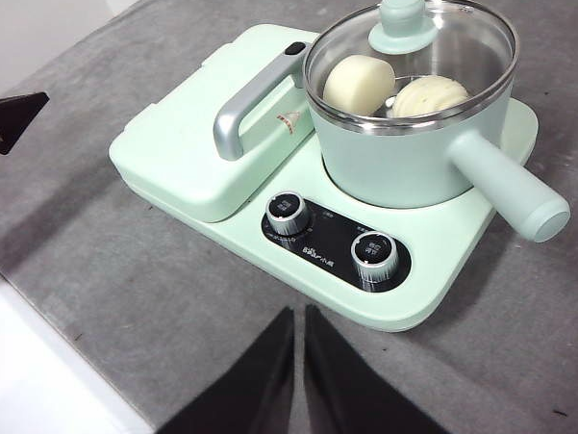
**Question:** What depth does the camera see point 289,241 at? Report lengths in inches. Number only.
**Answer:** 13.8

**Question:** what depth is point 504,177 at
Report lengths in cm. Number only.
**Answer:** 26.5

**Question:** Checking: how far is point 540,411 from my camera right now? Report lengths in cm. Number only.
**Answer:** 28.7

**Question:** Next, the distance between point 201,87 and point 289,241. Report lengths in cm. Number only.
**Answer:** 21.9

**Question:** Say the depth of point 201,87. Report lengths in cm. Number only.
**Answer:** 46.9

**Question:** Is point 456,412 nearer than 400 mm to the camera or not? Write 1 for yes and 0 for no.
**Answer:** 1

